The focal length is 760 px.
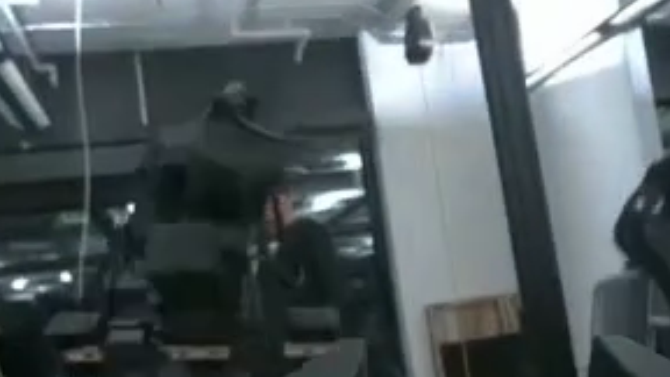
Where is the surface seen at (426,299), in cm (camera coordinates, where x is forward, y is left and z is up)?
(505.7, -63.4, -75.4)

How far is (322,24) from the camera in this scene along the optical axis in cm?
505.7

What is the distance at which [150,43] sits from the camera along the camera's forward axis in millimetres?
4964

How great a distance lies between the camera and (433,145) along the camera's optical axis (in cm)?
527.5

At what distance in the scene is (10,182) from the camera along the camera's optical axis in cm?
466.0

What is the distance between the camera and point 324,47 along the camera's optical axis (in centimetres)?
530.0

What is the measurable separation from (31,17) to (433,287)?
2907 millimetres

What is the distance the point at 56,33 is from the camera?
4.617m

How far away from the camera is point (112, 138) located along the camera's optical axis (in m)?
4.833

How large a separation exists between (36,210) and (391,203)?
2.199 m

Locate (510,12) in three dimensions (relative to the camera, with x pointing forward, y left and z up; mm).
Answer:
(799, -189, 186)

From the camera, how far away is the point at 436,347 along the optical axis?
4.992 m

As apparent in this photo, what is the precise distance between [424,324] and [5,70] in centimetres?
290.7

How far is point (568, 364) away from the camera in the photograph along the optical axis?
0.752 metres

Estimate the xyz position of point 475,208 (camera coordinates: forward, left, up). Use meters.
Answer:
(5.236, -1.000, -0.142)
